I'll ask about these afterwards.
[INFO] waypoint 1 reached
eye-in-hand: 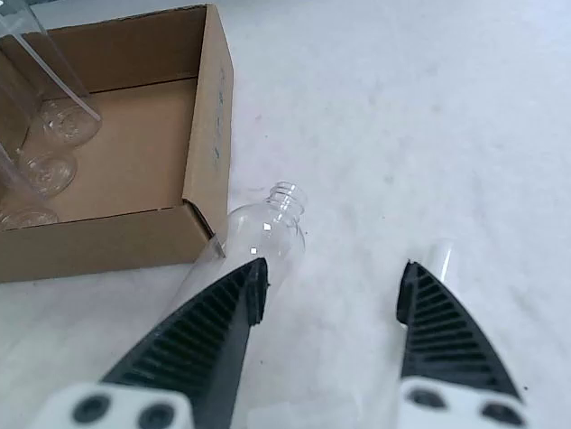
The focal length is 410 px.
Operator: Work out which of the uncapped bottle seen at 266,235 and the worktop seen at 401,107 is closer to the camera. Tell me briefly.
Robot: The uncapped bottle is nearer.
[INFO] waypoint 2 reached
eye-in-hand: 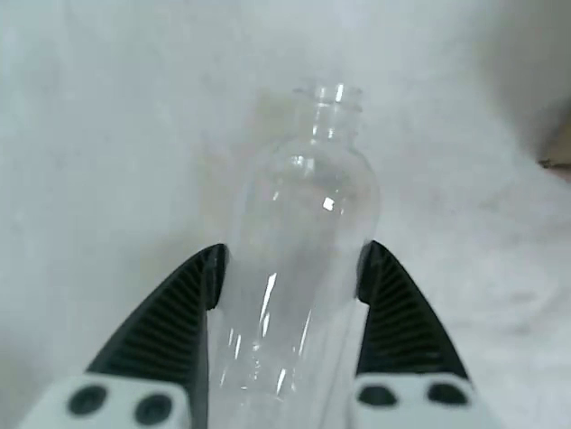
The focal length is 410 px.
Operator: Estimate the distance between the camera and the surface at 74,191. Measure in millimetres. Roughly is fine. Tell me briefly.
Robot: Roughly 163 millimeters.
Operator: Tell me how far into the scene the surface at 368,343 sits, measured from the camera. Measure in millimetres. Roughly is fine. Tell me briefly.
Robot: That's 94 millimeters.
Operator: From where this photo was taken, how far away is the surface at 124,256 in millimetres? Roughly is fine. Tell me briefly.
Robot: The camera is 163 millimeters from the surface at 124,256.
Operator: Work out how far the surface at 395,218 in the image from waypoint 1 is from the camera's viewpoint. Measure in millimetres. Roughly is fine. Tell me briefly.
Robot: Somewhere near 215 millimeters.
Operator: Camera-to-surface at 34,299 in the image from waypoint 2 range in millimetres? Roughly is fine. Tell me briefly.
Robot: 177 millimeters from the camera.
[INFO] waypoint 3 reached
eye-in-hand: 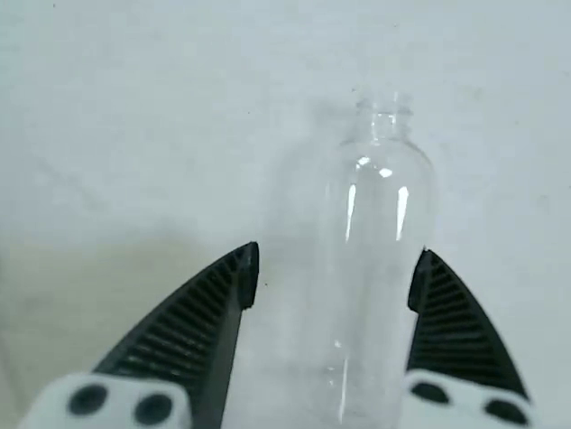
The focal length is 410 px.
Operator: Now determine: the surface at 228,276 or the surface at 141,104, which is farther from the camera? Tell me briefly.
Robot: The surface at 141,104.
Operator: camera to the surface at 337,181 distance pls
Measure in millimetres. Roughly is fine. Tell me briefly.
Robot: Maybe 176 millimeters.
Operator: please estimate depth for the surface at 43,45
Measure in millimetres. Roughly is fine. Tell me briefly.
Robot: It's 160 millimeters away.
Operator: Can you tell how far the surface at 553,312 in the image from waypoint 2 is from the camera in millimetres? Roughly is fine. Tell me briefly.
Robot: Approximately 130 millimeters.
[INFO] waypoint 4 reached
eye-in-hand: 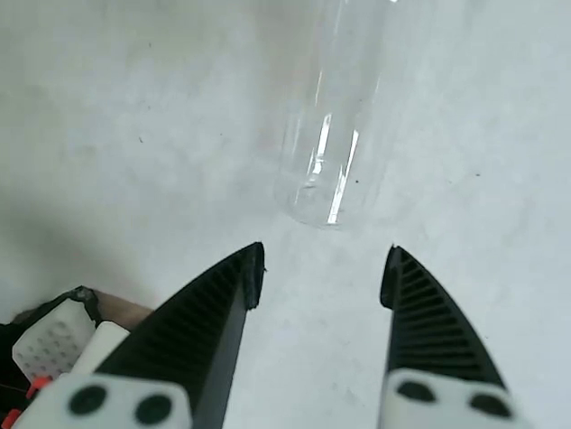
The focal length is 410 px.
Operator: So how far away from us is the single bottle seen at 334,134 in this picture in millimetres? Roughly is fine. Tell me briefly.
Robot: Estimated at 179 millimeters.
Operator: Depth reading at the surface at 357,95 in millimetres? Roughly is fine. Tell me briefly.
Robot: Maybe 170 millimeters.
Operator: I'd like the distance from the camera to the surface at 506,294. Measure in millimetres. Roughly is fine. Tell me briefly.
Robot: Depth: 210 millimeters.
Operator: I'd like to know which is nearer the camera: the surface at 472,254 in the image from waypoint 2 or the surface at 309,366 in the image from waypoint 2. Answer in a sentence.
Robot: It looks like the surface at 472,254 in the image from waypoint 2 is nearer.
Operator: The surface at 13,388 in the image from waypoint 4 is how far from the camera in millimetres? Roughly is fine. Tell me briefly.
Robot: That's 248 millimeters.
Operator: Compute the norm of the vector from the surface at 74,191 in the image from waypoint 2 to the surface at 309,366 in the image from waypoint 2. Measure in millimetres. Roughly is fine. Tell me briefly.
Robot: They're about 116 millimeters apart.
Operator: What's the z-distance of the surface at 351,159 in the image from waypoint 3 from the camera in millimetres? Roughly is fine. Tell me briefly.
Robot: I'd estimate 176 millimeters.
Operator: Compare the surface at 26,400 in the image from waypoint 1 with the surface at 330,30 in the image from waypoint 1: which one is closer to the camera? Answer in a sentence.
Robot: The surface at 26,400 in the image from waypoint 1 is closest.
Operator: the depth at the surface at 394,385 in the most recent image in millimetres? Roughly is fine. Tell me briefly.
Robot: Approximately 78 millimeters.
